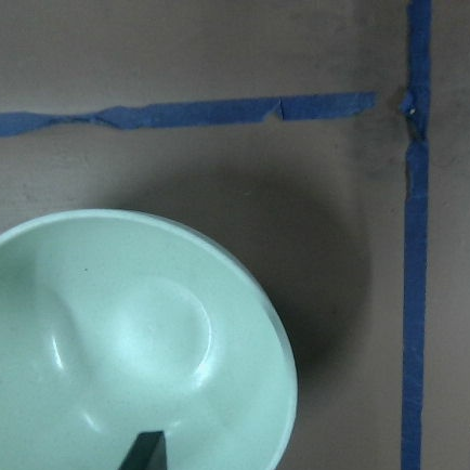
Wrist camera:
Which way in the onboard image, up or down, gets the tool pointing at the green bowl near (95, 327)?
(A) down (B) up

B

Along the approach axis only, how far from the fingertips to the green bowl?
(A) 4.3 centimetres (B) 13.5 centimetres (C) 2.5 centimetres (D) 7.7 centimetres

D

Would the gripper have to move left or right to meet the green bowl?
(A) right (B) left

B

